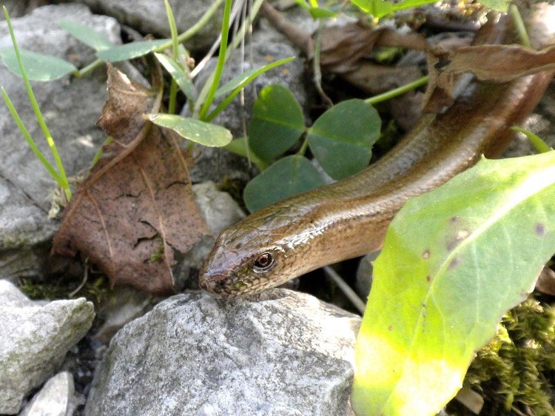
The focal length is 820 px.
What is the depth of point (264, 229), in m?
0.132
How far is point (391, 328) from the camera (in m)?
0.110
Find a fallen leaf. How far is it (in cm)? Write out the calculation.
Pixel: (132, 196)
Opposite edges: (132, 285), (135, 85)
Size in the image = √((135 − 132)² + (285 − 85)²) = 200 px
Actual size ≈ 3.4 cm
Distance from the camera = focal length × actual size / size in the image = 820 × 3.4 / 200 = 13.9 cm
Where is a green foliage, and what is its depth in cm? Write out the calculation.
Pixel: (323, 141)
Opposite edges: (257, 163), (379, 119)
Size in the image = √((379 − 257)² + (163 − 119)²) = 130 px
Actual size ≈ 2.3 cm
Distance from the camera = focal length × actual size / size in the image = 820 × 2.3 / 130 = 14.5 cm
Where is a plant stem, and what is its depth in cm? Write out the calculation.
Pixel: (397, 91)
Opposite edges: (366, 102), (429, 77)
Size in the image = √((429 − 366)² + (102 − 77)²) = 68 px
Actual size ≈ 1.2 cm
Distance from the camera = focal length × actual size / size in the image = 820 × 1.2 / 68 = 14.5 cm
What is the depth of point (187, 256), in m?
0.139
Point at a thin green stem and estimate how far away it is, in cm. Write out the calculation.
Pixel: (317, 64)
Opposite edges: (319, 20), (328, 106)
Size in the image = √((328 − 319)² + (106 − 20)²) = 86 px
Actual size ≈ 1.6 cm
Distance from the camera = focal length × actual size / size in the image = 820 × 1.6 / 86 = 15.3 cm
